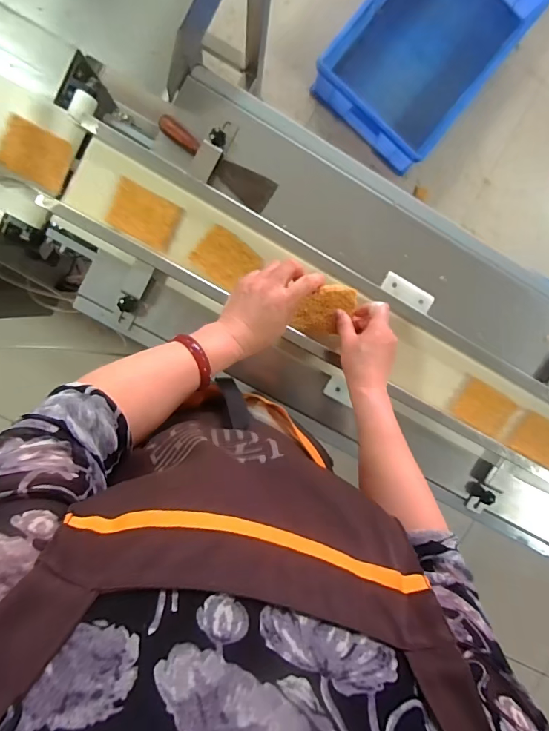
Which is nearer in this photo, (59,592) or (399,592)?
(59,592)

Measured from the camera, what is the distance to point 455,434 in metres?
0.677

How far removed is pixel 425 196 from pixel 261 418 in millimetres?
1091

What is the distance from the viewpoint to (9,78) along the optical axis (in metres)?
0.560

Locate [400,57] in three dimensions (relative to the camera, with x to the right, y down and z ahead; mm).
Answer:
(373, -914, 1252)

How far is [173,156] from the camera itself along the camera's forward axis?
1.941 feet

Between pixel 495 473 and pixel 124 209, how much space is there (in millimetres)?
697

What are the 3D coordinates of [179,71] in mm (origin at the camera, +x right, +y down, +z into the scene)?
(-125, -390, 560)

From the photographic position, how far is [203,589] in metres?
0.213

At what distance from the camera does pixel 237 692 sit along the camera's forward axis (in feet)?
0.597

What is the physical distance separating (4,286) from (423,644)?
2.908ft

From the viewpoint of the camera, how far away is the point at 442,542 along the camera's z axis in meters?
0.435

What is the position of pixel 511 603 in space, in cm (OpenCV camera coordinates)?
(118.3, 118.7, 210.8)

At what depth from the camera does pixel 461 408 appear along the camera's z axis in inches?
26.47

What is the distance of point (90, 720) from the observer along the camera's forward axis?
16.0 centimetres

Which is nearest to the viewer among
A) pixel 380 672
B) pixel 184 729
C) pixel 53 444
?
pixel 184 729

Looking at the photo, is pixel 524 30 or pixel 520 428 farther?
pixel 524 30

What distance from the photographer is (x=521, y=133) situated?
1.312 m

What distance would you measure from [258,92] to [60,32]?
675 millimetres

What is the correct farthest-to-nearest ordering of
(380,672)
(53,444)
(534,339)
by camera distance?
1. (534,339)
2. (53,444)
3. (380,672)

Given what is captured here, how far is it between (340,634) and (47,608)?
5.75 inches

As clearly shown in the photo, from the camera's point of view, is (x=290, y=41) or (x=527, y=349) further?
(x=290, y=41)

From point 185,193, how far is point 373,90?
0.948m
